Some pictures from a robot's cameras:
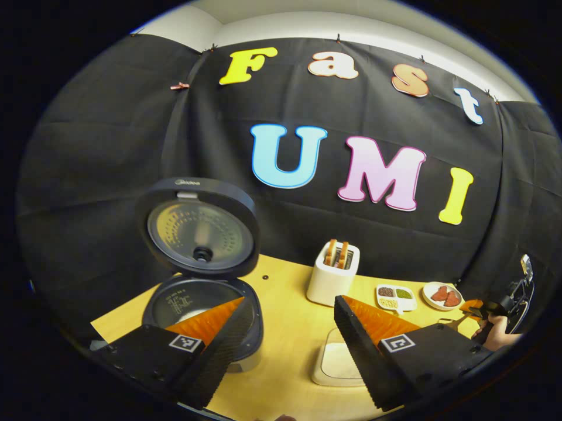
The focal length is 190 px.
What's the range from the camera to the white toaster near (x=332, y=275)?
roughly 47.6 cm

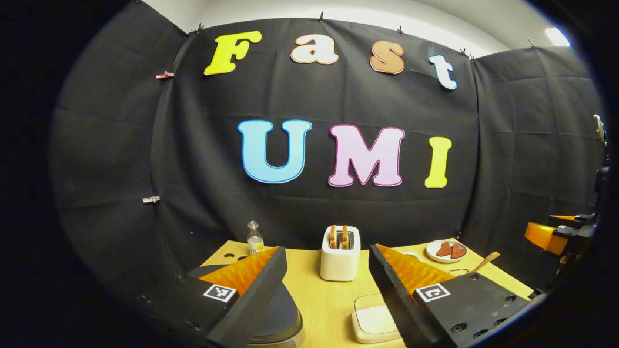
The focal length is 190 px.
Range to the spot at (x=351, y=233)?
roughly 63.6 cm

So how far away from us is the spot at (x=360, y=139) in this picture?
roughly 79.1 cm

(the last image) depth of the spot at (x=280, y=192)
roughly 82.6 cm

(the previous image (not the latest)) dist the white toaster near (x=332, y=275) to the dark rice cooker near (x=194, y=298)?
roughly 36.7 cm

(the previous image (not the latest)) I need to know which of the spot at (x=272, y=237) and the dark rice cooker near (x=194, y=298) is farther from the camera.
the spot at (x=272, y=237)

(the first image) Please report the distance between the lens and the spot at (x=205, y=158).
roughly 83.9 cm

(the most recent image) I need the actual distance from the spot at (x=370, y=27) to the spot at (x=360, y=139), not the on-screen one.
roughly 78.3 cm

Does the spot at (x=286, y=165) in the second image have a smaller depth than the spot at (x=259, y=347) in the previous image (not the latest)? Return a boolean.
false

